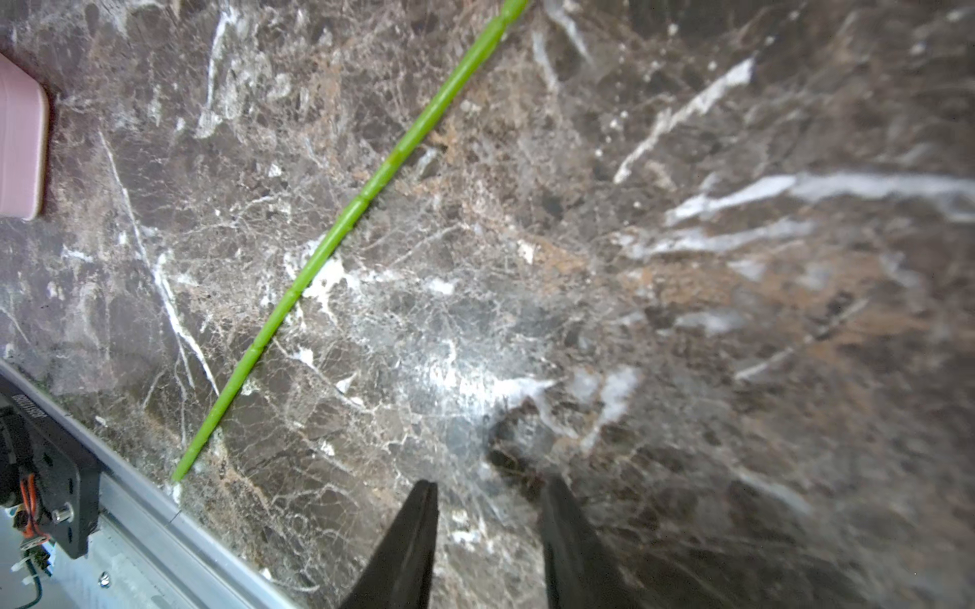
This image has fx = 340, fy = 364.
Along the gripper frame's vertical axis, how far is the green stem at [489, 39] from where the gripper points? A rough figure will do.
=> up by 4 in
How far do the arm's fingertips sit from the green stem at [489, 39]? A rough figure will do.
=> 5 in
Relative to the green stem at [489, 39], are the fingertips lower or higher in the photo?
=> lower
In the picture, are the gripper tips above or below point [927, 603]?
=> above
